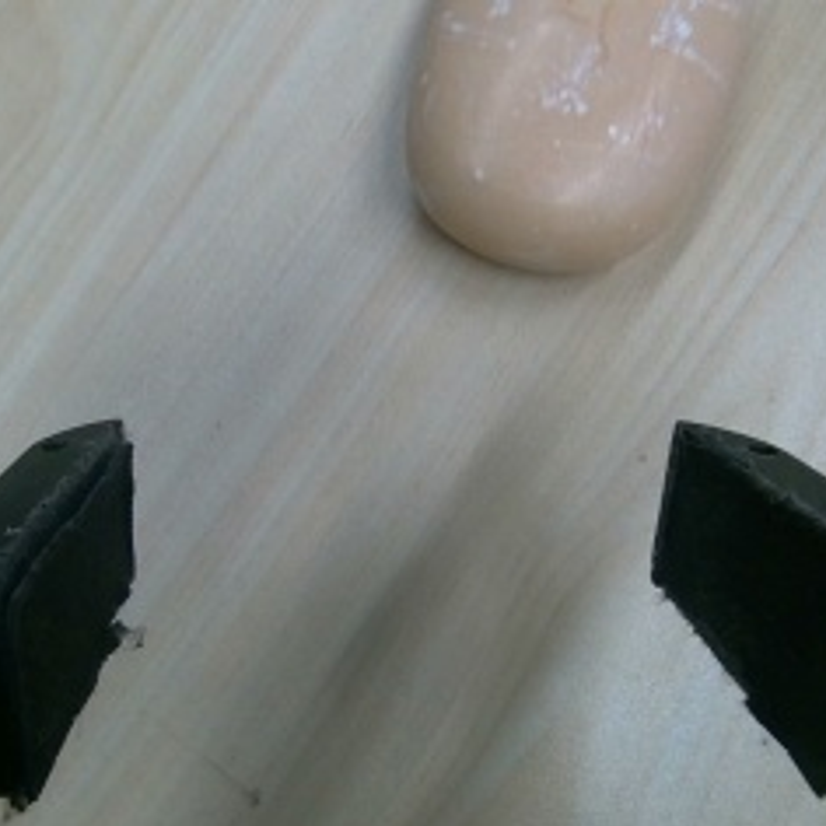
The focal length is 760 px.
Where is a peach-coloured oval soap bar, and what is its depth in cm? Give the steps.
Pixel: (572, 89)
Opposite edges: (411, 136), (719, 136)
Apparent size = 719 - 411 = 308 px
Actual size ≈ 5.4 cm
Distance from the camera = focal length · actual size / apparent size = 760 · 5.4 / 308 = 13.3 cm
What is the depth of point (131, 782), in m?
0.146
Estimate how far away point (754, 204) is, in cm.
15.2
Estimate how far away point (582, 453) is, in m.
0.147
